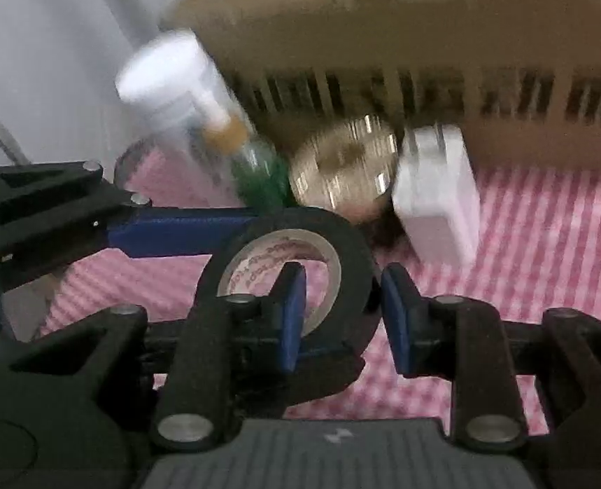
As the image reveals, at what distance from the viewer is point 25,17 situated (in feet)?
3.162

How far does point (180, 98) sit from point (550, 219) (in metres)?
0.188

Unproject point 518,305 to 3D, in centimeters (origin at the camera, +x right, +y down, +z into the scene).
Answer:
(9.4, 2.9, 21.3)

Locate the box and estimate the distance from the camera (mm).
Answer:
(507,3), 165 mm

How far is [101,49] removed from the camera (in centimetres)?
114.3

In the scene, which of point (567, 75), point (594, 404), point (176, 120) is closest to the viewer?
point (594, 404)

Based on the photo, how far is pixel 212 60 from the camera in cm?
25.3

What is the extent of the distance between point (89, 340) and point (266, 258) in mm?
85

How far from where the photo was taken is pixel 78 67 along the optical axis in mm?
1110

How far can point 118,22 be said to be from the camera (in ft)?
3.775

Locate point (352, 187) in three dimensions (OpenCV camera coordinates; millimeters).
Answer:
(24, -26, 239)

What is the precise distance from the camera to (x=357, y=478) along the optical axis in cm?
5.2

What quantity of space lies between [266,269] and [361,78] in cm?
11.9

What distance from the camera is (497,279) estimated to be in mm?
225

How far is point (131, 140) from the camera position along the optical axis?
1.288 meters

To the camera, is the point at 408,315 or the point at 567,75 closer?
the point at 408,315

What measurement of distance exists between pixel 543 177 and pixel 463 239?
0.065 metres

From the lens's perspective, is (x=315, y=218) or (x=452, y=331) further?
(x=315, y=218)
